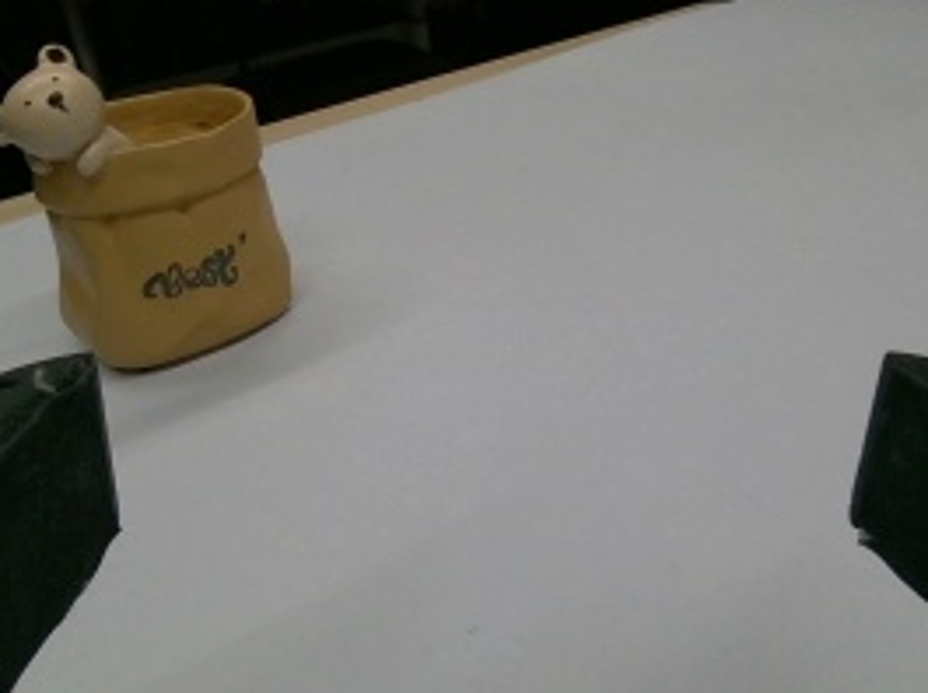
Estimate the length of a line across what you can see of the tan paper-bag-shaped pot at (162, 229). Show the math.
Physical size ≈ 7.2 cm
Edge pixels: (55, 233), (258, 139)
Apparent size = sqrt((258 - 55)^2 + (233 - 139)^2) = 224 px
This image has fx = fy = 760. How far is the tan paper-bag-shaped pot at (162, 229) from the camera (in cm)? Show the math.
Depth = focal length * physical size / apparent size = 760 * 7.2 / 224 = 24.4 cm
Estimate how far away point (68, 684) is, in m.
0.172
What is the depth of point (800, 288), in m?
0.274
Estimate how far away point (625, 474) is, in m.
0.209
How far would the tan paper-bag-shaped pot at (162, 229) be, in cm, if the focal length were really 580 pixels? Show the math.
Depth = focal length * physical size / apparent size = 580 * 7.2 / 224 = 18.6 cm
